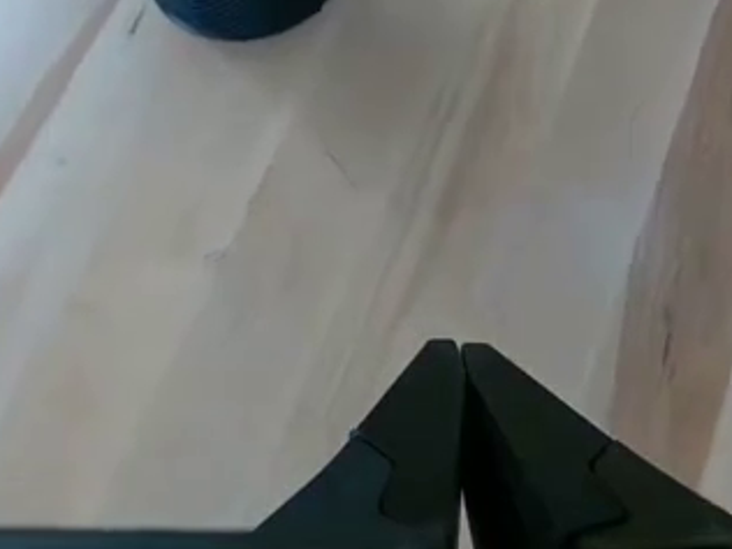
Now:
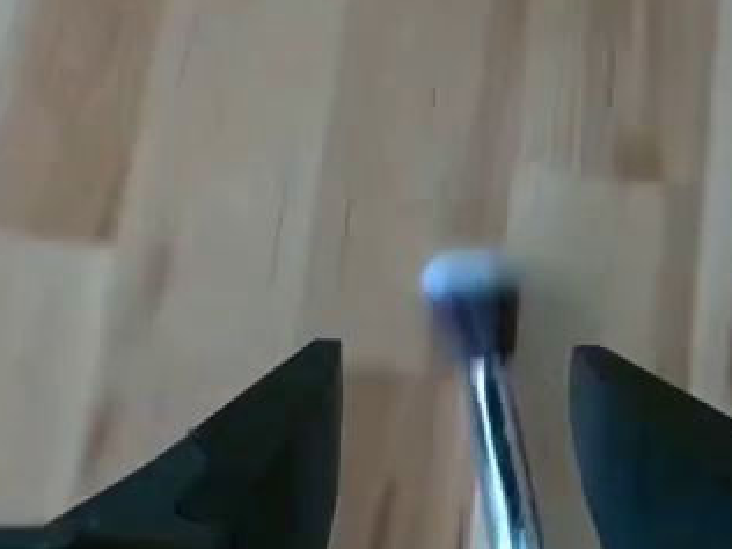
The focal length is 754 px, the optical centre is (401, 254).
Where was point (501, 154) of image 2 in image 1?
out of view
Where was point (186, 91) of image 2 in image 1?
out of view
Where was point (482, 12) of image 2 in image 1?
out of view
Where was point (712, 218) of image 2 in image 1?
out of view
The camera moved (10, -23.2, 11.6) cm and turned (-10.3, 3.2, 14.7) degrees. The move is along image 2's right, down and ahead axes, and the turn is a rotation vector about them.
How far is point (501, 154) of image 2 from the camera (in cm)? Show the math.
In image 1: out of view, so can't triangulate
Estimated depth ≈ 16.7 cm
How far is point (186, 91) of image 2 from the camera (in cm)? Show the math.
In image 1: out of view, so can't triangulate
Estimated depth ≈ 17.0 cm
